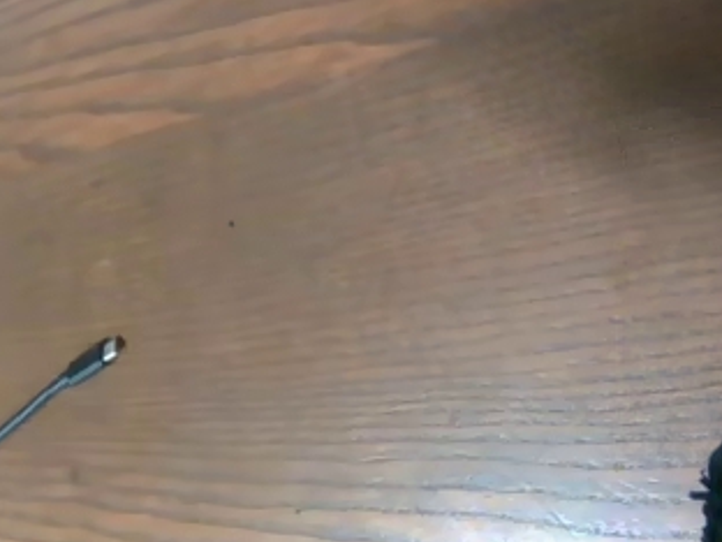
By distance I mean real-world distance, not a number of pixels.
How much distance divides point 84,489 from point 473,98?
231 mm

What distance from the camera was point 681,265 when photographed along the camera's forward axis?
229mm

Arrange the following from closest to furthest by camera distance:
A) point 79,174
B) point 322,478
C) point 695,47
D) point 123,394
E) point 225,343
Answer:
1. point 695,47
2. point 322,478
3. point 225,343
4. point 123,394
5. point 79,174

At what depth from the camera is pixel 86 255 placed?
330 millimetres

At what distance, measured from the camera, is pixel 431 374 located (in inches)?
10.19

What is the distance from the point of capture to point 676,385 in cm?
22.7

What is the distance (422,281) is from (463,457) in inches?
2.39

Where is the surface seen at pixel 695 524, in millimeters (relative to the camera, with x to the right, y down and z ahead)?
(96, 73, 222)

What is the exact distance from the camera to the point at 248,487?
0.940 ft

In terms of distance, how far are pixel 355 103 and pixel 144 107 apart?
0.102 metres

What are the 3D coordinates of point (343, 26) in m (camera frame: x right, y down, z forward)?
(-0.007, -0.091, 0.283)

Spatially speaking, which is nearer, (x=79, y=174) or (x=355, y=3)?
(x=355, y=3)

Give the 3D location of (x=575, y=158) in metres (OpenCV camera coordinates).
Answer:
(0.067, -0.035, 0.244)

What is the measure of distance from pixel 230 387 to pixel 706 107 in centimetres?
19.0

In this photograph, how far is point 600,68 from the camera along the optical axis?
0.243 m

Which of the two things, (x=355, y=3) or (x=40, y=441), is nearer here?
(x=355, y=3)

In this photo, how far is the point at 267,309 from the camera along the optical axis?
11.35 inches

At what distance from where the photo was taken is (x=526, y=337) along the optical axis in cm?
24.6

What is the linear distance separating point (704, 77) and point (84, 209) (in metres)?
0.250

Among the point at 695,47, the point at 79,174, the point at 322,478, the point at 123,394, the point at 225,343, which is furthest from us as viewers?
the point at 79,174

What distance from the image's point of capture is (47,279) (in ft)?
1.115

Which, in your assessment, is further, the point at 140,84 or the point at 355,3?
the point at 140,84

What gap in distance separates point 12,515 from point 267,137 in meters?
0.215
